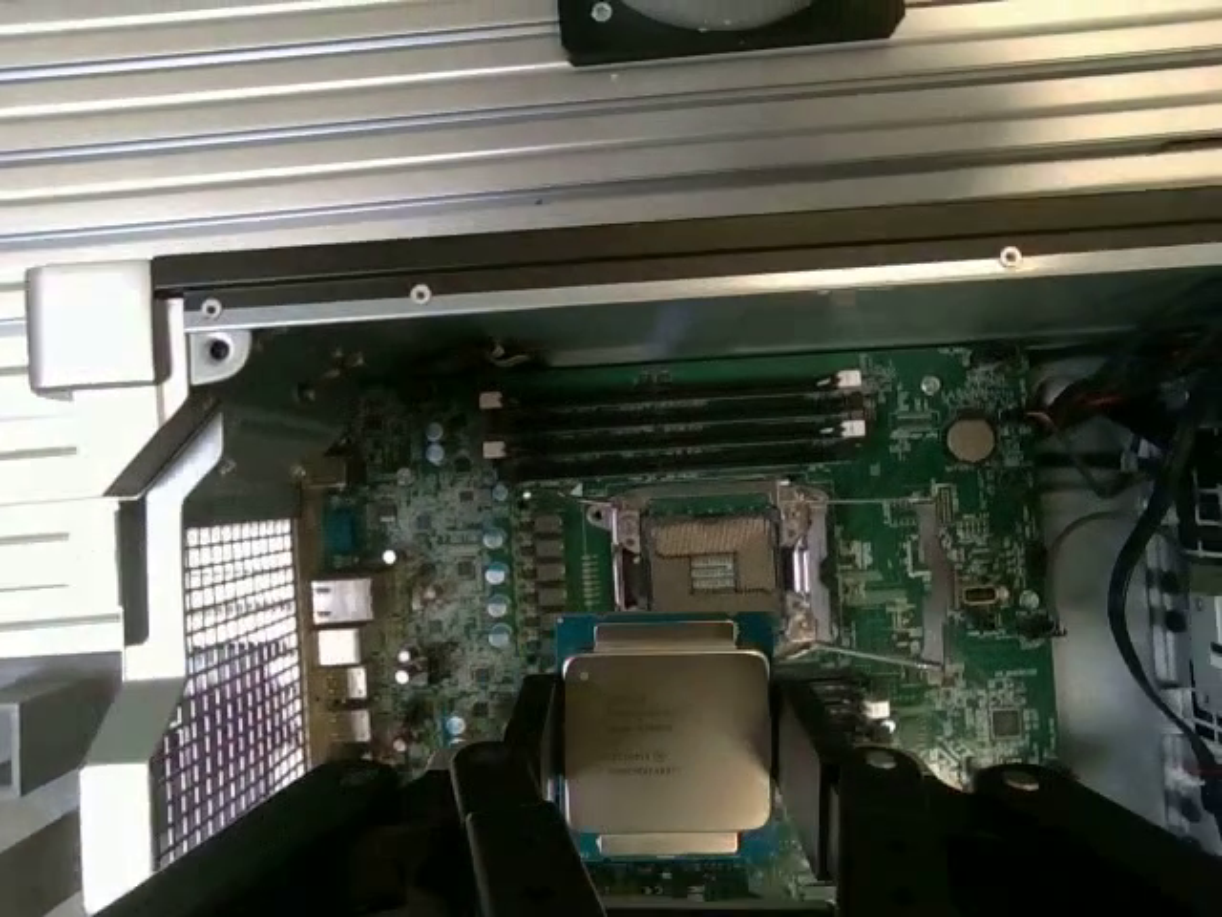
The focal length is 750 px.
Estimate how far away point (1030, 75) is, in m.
0.353
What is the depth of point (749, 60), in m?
0.356
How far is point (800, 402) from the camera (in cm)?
32.4
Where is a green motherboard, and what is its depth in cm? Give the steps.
Location: (520, 486)
Edge pixels: (390, 589), (1042, 562)
Size in pixels = √((1042 − 390)² + (589 − 562)²) = 653 px
Actual size ≈ 28.5 cm
Distance from the camera = focal length × actual size ÷ size in pixels = 750 × 28.5 ÷ 653 = 32.7 cm
